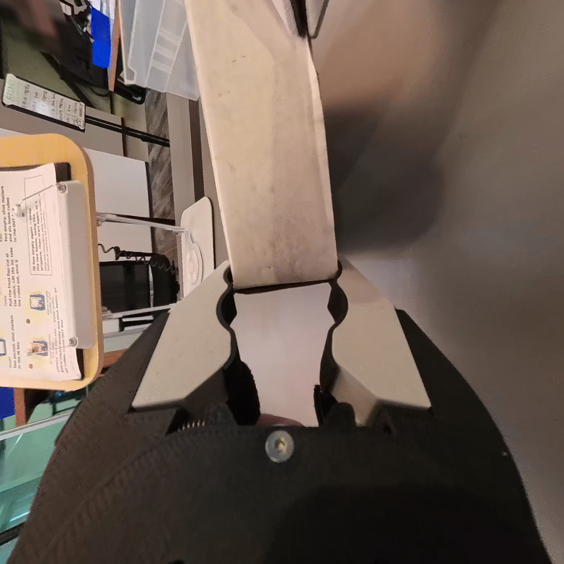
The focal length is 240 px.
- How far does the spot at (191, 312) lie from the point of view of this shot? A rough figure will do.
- 9 centimeters
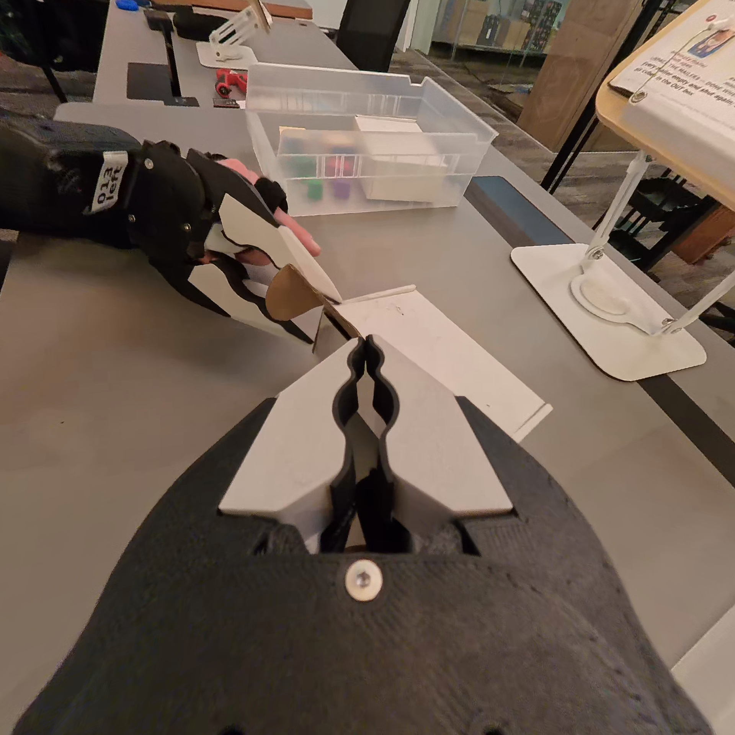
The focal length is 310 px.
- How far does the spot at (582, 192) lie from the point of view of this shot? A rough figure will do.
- 242 centimeters
